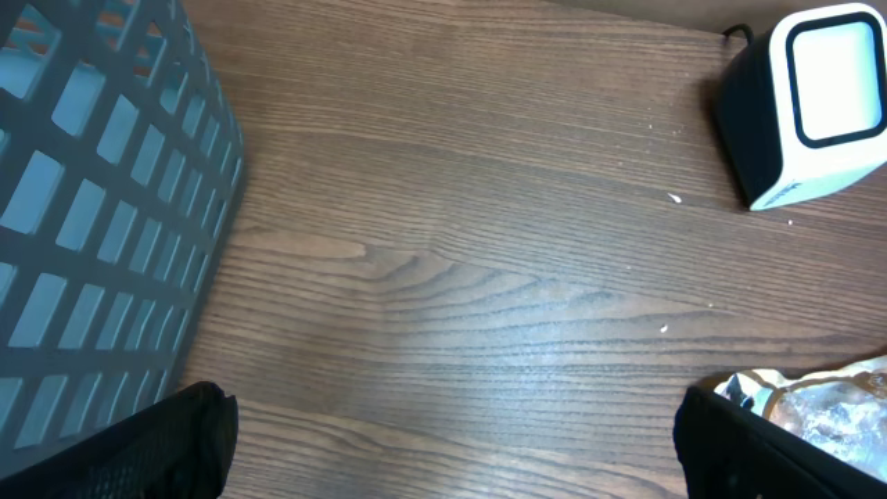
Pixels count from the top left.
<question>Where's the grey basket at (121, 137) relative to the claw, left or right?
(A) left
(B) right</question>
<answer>(A)</answer>
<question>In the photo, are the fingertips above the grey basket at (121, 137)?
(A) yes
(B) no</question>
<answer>(B)</answer>
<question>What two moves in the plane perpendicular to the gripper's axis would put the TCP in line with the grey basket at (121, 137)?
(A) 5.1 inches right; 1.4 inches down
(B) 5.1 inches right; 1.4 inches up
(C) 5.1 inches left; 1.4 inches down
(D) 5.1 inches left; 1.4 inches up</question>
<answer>(D)</answer>
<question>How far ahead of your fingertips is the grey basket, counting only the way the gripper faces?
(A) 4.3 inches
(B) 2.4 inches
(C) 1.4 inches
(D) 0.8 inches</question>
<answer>(A)</answer>
